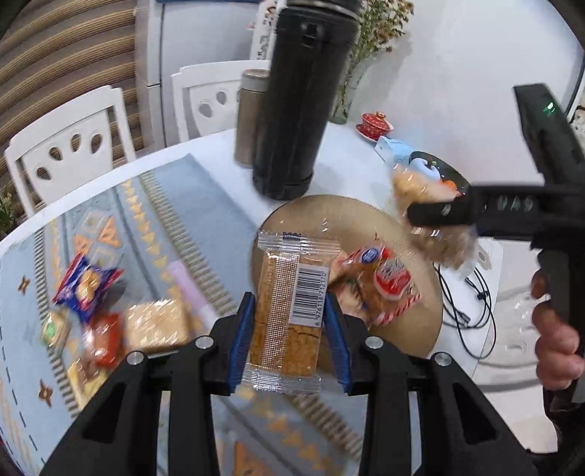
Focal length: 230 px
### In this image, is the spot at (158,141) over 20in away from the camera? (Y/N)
Y.

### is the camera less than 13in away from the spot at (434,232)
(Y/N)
Y.

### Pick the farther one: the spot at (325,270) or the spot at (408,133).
The spot at (408,133).

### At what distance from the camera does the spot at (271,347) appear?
About 4.4in.

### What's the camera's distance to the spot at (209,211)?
About 14.7in.

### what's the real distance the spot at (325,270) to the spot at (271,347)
About 2.0in.

